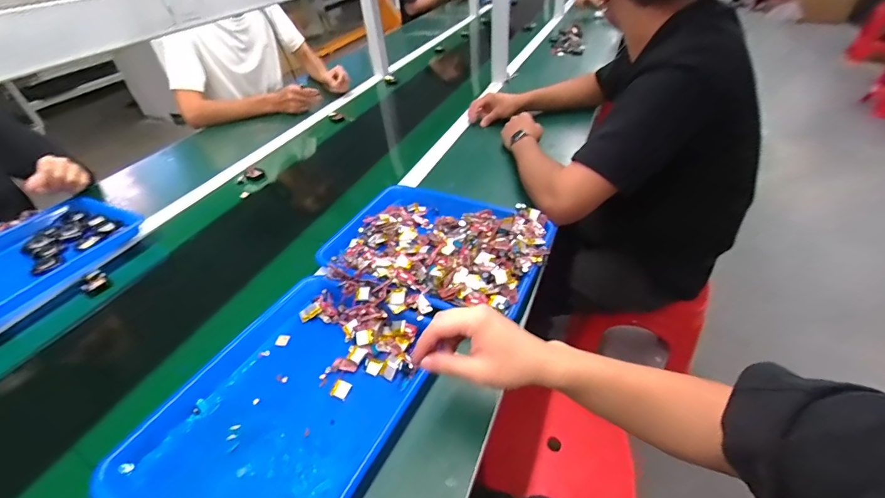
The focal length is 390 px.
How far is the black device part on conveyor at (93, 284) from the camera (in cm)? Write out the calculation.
Edge pixels: (81, 291), (107, 275)
Physical size ≈ 5.1 cm
Size in the image = √((107 - 81)² + (291 - 275)²) = 31 px
Depth = focal length · physical size / size in the image = 390 · 5.1 / 31 = 64.2 cm
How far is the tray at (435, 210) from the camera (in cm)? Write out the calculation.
Edge pixels: (334, 233), (531, 303)
Physical size ≈ 33.4 cm
Size in the image = √((531 - 334)² + (303 - 233)²) = 209 px
Depth = focal length · physical size / size in the image = 390 · 33.4 / 209 = 62.3 cm
